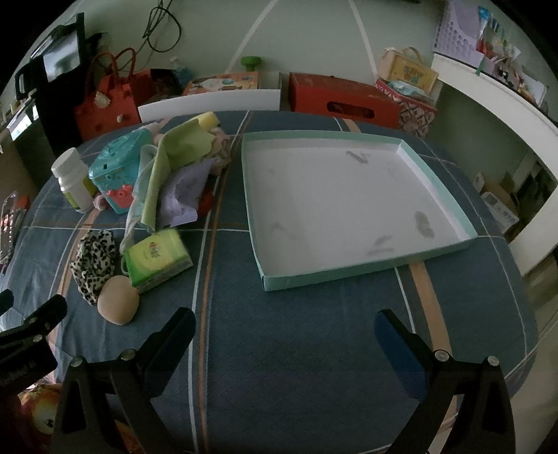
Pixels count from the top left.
closer one (the surface at 323,114, the surface at 167,243) ... the surface at 167,243
the surface at 323,114–the surface at 301,72 distance ... 29.3 cm
distance from the surface at 334,316 to the surface at 454,202 ... 25.6 cm
viewer distance to the surface at 333,286 ... 19.4 cm
